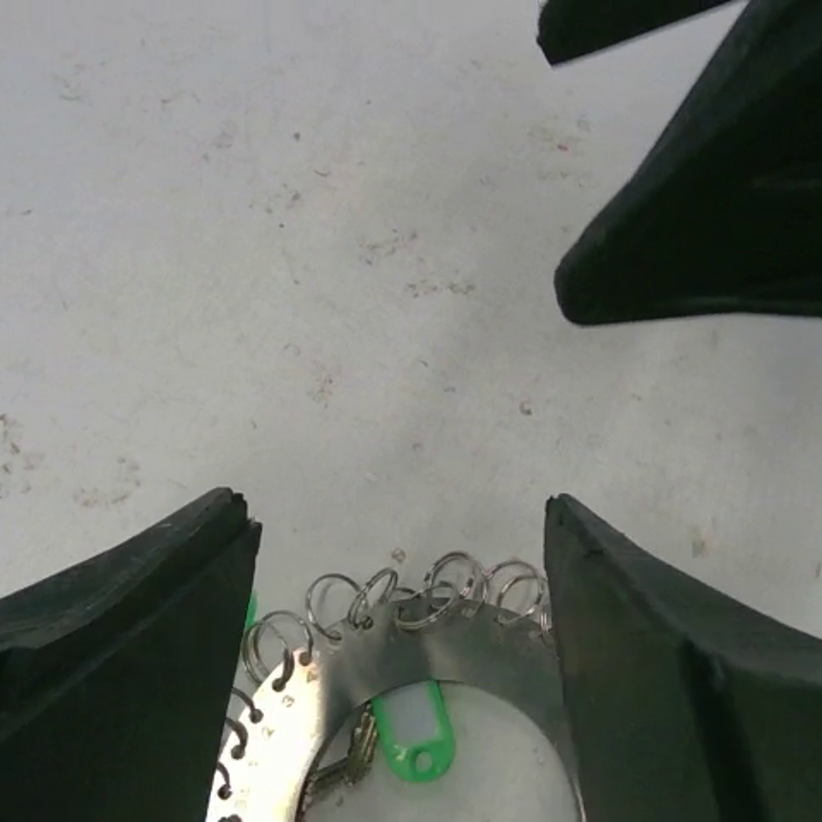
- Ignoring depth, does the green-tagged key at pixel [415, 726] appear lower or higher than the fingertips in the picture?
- Lower.
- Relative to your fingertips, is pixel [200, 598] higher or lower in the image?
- Lower.
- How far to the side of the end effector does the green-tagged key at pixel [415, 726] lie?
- Right by 0.4 cm.
